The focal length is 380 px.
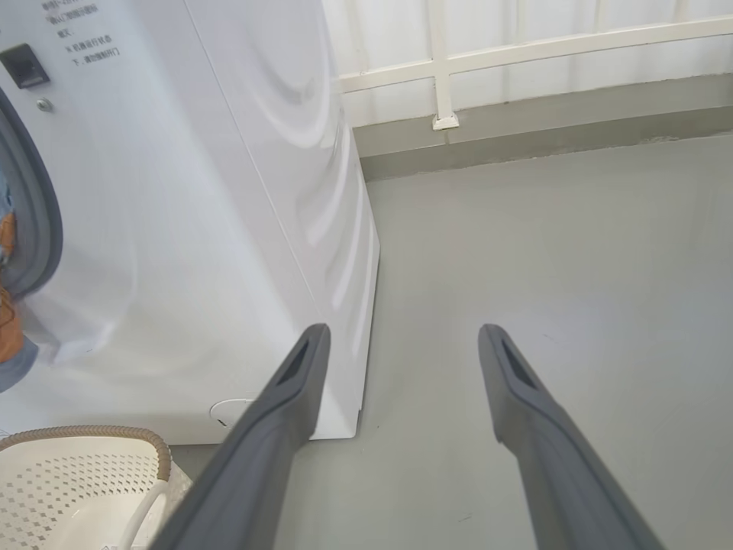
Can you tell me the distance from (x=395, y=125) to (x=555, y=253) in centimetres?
56.6

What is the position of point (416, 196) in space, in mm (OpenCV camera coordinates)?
(123, -189, 901)

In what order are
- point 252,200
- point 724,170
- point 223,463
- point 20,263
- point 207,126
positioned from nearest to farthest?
point 223,463, point 207,126, point 252,200, point 20,263, point 724,170

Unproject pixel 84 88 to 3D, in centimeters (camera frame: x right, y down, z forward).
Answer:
(-14.6, -9.7, 19.8)

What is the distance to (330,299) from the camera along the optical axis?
0.400m

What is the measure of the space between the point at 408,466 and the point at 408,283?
0.313m

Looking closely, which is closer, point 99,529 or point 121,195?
point 121,195

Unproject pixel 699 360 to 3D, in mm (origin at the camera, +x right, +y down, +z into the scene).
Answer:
(406, 106, 423)

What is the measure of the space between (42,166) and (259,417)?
0.285m

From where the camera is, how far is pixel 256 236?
26.4 cm

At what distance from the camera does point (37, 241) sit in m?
0.298

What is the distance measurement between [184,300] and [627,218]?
0.733 m

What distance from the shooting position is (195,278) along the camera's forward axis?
0.930ft

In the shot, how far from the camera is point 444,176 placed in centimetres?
95.7

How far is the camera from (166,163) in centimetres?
22.3

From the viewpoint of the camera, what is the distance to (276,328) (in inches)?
12.32

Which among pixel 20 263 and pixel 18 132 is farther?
pixel 20 263

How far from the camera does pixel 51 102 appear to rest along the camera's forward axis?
0.222 metres

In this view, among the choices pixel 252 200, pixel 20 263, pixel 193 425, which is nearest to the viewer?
pixel 252 200

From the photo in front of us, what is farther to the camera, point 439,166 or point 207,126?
point 439,166

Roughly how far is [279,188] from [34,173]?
15.9cm

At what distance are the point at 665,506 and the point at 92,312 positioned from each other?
0.560m

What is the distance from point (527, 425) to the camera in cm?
7.1
